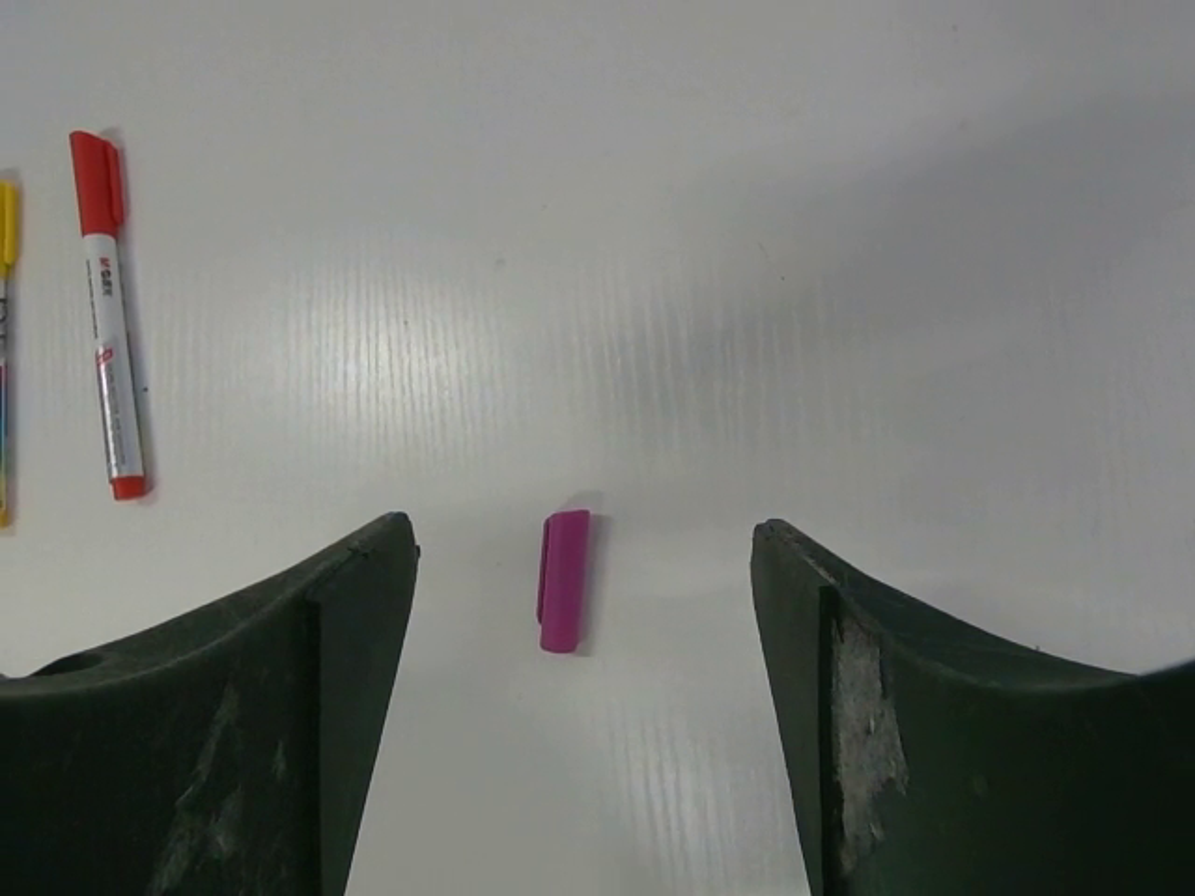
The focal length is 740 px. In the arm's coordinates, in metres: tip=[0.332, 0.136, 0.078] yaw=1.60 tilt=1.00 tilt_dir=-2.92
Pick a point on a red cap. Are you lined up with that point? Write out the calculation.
Red cap: pixel (98, 159)
Going straight down, the gripper lands at: (669, 521)
Error right in the picture ~ -0.217 m
Error up in the picture ~ 0.134 m
Picture right, in the arm's axes = (cos(yaw), sin(yaw)) = (cos(1.60), sin(1.60)) = (-0.029, 1.000)
Picture up, in the arm's axes = (-sin(yaw), cos(yaw)) = (-1.000, -0.029)
Move = error right * picture right + error up * picture up = -0.217 * (-0.029, 1.000) + 0.134 * (-1.000, -0.029) = (-0.128, -0.221) m
Goal = tip + move = (0.332, 0.136) + (-0.128, -0.221) = (0.204, -0.085) m
Distance to move = sqrt((-0.128)**2 + (-0.221)**2) = 0.255 m
Lined up (within 0.02 m)? 0.255 >= 0.02, so no
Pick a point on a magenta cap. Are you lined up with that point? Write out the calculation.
Magenta cap: pixel (566, 531)
Going straight down, the gripper lands at: (669, 521)
Error right in the picture ~ -0.029 m
Error up in the picture ~ -0.003 m
Picture right, in the arm's axes = (cos(yaw), sin(yaw)) = (cos(1.60), sin(1.60)) = (-0.029, 1.000)
Picture up, in the arm's axes = (-sin(yaw), cos(yaw)) = (-1.000, -0.029)
Move = error right * picture right + error up * picture up = -0.029 * (-0.029, 1.000) + (-0.003) * (-1.000, -0.029) = (0.004, -0.029) m
Goal = tip + move = (0.332, 0.136) + (0.004, -0.029) = (0.336, 0.107) m
Distance to move = sqrt(0.004**2 + (-0.029)**2) = 0.029 m
Lined up (within 0.02 m)? 0.029 >= 0.02, so no
